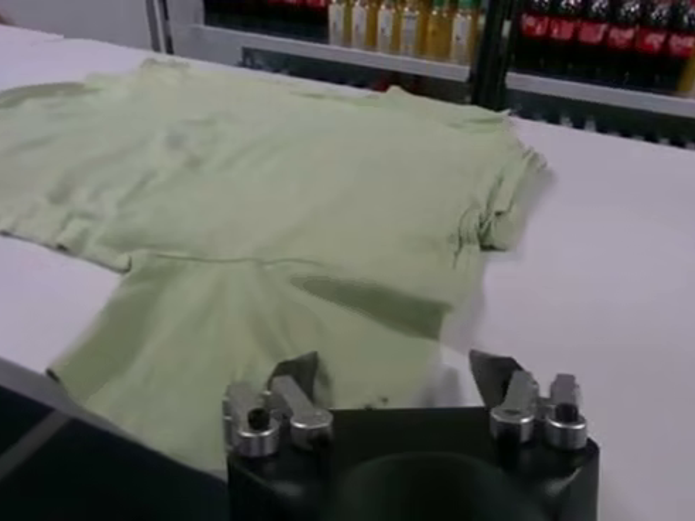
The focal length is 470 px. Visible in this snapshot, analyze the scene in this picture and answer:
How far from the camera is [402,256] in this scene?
328mm

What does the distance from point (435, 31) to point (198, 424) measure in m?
1.323

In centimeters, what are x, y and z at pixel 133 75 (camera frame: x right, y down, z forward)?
(-28.7, -24.9, 65.7)

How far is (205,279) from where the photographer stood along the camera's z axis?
289 mm

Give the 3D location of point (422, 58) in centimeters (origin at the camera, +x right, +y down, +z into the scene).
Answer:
(21.5, -57.2, 132.1)

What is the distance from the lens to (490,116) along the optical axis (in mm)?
596

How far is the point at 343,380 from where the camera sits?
0.840 feet

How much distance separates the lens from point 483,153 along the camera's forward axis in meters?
0.495

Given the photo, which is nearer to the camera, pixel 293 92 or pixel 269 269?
pixel 269 269

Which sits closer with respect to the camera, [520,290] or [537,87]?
[520,290]

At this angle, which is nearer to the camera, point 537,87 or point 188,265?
point 188,265

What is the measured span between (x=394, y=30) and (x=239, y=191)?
1114 mm

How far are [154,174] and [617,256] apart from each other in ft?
1.277

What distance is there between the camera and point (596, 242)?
0.368m

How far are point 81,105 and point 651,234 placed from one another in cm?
60.8

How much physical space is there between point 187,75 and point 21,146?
0.942 ft

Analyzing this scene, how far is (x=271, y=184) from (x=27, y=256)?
0.182 meters

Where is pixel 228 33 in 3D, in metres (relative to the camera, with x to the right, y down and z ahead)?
(-0.362, -0.698, 1.476)

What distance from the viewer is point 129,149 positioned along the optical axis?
46.0 cm

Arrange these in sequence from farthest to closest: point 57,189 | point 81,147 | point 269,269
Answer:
point 81,147 > point 57,189 > point 269,269

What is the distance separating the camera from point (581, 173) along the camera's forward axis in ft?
1.586

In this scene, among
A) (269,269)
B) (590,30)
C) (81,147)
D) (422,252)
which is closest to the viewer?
(269,269)

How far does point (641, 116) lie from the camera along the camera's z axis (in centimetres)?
137.2
